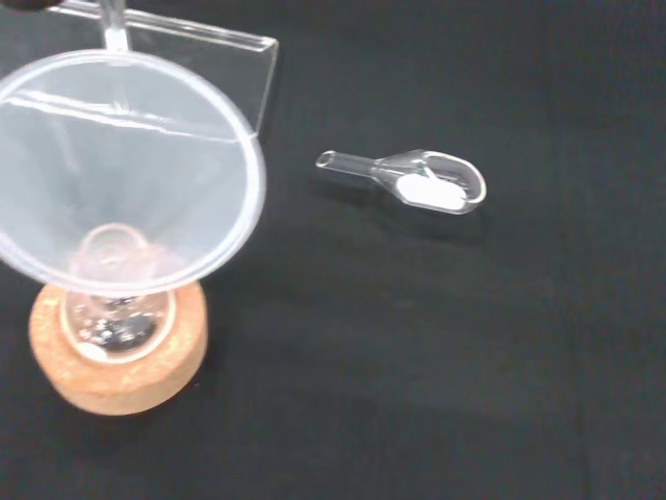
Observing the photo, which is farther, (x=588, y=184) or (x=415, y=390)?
(x=588, y=184)

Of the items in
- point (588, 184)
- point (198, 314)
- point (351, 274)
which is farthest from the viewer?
point (588, 184)

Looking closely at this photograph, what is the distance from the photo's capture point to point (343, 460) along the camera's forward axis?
315 mm

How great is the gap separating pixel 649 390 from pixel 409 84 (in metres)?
0.257

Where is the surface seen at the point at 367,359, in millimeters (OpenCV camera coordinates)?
(17, 59, 342)

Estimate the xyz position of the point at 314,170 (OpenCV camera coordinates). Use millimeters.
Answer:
(-14, -52, 409)

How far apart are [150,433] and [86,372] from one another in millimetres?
50

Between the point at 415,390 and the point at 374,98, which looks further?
the point at 374,98

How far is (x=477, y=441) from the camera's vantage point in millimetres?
329

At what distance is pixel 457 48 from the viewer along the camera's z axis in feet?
1.624

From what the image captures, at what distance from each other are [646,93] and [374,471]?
36.6cm

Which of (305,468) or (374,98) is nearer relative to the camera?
(305,468)

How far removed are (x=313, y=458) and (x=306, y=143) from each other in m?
0.204

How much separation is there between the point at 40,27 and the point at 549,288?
1.254ft

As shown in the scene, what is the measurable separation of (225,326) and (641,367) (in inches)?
9.29

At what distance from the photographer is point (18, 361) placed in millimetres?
322

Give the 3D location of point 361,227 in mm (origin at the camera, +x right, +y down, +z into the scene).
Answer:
(16, -14, 387)

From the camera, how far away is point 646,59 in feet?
1.696

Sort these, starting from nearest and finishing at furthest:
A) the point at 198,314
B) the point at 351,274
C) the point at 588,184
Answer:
the point at 198,314
the point at 351,274
the point at 588,184

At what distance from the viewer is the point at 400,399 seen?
0.333 meters

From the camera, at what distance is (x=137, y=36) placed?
454 mm

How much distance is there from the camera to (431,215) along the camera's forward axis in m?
0.400

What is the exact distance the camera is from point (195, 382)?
32.8cm
